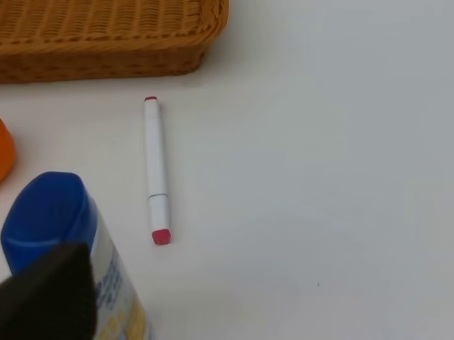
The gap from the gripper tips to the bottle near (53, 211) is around 169mm.
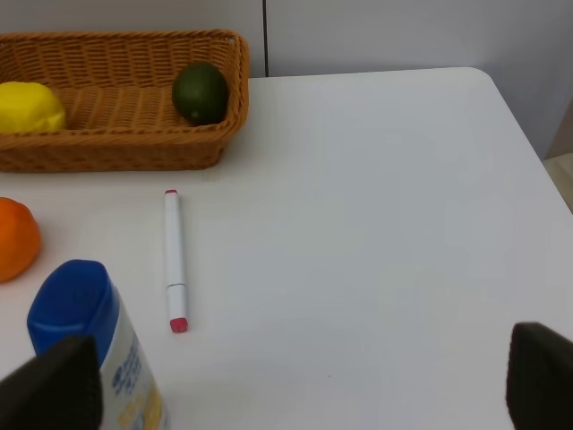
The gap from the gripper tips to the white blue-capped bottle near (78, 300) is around 165mm.
